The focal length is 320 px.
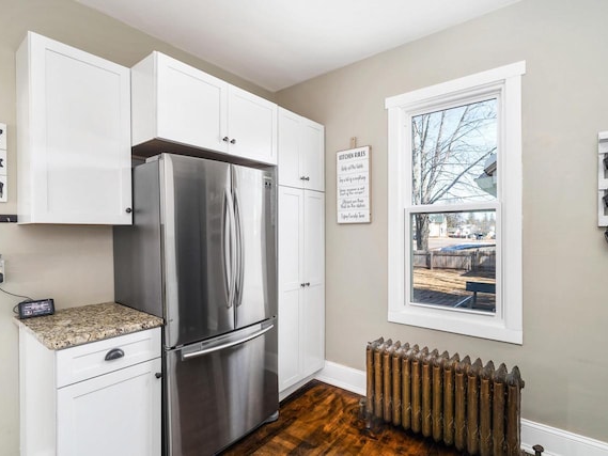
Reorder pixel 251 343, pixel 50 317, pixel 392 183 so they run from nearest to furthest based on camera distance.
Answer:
pixel 50 317
pixel 251 343
pixel 392 183

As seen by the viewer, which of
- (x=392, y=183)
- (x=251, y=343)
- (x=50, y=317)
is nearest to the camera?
(x=50, y=317)

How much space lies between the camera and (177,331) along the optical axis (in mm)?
1749

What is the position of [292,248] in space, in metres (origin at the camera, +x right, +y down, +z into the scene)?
(-0.09, 0.17, 2.59)

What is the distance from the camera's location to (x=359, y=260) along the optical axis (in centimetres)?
274

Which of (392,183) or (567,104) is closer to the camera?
(567,104)

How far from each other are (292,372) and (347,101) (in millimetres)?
2368

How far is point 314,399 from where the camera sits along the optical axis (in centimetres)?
261

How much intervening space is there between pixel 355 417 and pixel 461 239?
154 cm

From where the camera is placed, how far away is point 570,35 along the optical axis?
1834 millimetres

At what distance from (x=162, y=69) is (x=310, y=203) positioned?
4.85ft

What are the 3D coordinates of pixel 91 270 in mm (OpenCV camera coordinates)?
(-1348, 272, 2029)

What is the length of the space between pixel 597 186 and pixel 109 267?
3.01 metres

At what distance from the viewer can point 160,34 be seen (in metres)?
2.37

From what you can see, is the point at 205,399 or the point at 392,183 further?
the point at 392,183

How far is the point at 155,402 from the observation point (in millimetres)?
1694

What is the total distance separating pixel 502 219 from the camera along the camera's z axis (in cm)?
208

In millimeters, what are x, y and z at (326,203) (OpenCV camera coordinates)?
(214, -230, 2949)

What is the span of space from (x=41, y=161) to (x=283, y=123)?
5.16 feet

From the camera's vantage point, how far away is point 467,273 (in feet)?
7.52

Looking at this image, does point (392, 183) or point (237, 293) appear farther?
point (392, 183)

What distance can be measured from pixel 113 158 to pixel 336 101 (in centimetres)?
189

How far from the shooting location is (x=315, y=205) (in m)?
2.85
